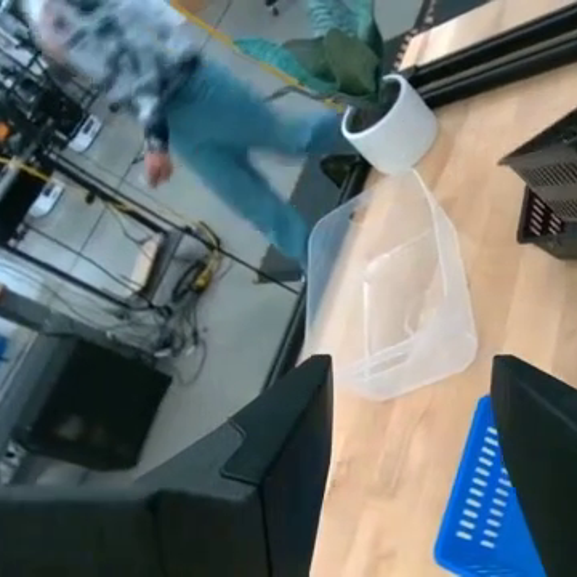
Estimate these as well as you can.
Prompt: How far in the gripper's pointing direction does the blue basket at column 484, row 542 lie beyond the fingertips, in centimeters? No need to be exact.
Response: Close to 17 cm.

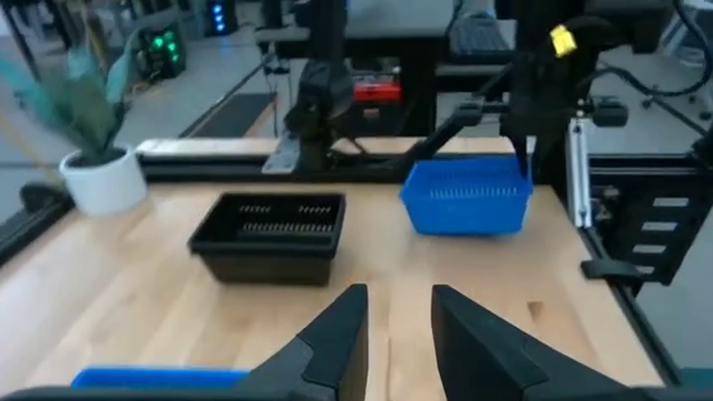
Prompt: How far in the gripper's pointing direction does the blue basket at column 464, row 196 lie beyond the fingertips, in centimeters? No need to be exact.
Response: Close to 37 cm.

